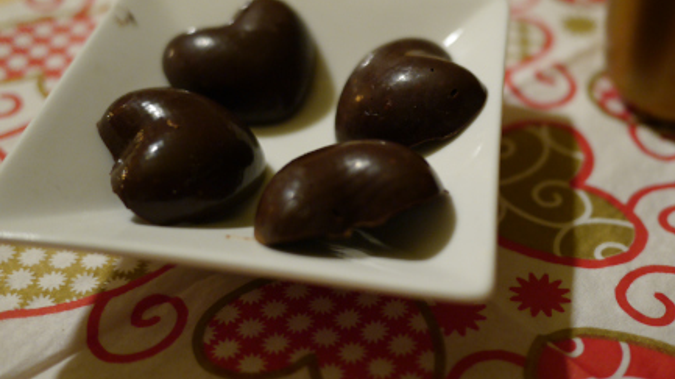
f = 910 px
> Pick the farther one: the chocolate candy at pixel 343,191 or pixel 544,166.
pixel 544,166
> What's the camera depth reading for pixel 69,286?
about 201 mm
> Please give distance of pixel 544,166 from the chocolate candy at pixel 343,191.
about 72 mm
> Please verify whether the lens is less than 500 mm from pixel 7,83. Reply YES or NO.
YES
